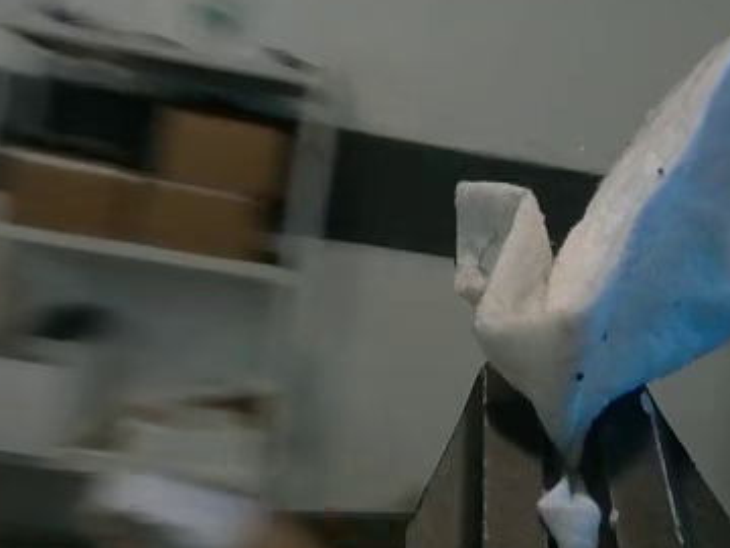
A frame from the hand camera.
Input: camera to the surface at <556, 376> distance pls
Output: 77 mm.
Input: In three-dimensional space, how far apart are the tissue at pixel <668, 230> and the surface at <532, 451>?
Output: 26 mm.
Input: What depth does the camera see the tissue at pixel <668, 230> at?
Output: 80 mm.
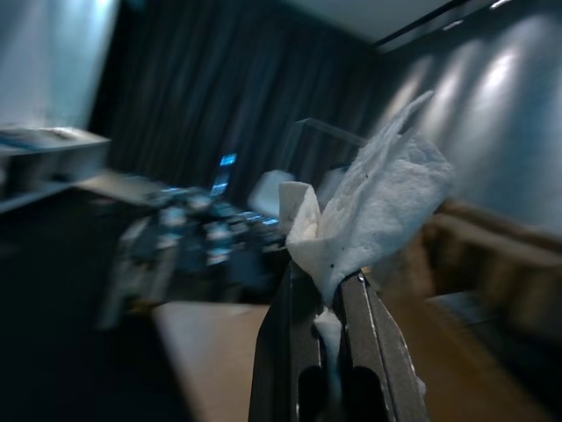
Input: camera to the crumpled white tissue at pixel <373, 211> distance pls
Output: 84 mm.
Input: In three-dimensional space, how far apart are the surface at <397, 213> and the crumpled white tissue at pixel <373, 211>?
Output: 7 mm.
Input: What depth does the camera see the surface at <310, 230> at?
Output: 90 mm.
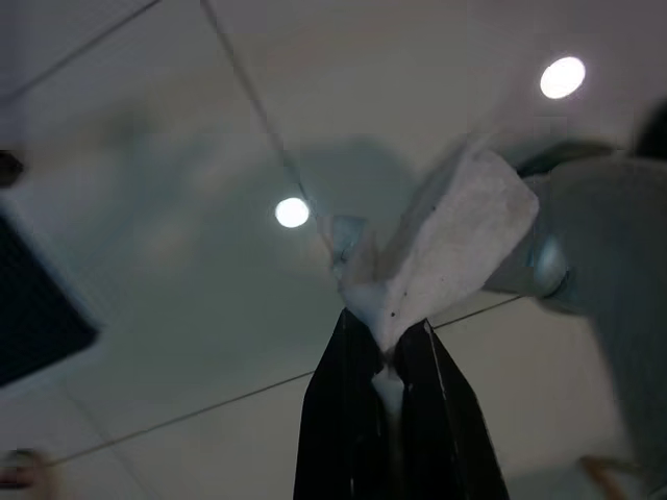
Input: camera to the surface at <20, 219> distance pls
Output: 685 mm.
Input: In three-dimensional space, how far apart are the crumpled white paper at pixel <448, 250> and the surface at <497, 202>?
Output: 19 mm.
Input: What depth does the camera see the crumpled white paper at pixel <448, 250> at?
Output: 88 mm.
